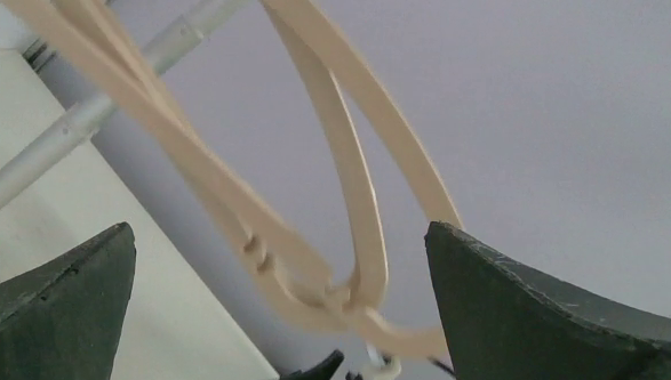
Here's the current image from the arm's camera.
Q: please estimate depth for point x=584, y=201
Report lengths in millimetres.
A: around 791 millimetres
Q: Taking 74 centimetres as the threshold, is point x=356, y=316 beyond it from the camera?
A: no
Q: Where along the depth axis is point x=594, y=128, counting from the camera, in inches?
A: around 29.8 inches
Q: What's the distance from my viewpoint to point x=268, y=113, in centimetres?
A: around 77.6 centimetres
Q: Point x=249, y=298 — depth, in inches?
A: around 34.4 inches
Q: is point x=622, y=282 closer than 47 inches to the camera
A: yes
